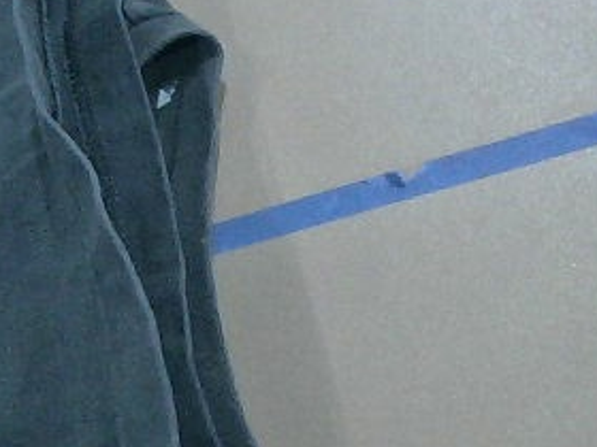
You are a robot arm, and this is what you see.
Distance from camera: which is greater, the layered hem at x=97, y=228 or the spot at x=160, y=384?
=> the layered hem at x=97, y=228
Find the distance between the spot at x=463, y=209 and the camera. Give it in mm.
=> roughly 266 mm
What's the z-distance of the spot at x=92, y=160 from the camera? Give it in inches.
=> roughly 11.4 in
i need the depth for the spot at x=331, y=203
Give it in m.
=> roughly 0.275 m
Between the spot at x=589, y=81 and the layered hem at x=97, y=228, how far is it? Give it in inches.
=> roughly 5.6 in
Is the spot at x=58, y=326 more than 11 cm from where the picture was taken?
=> yes
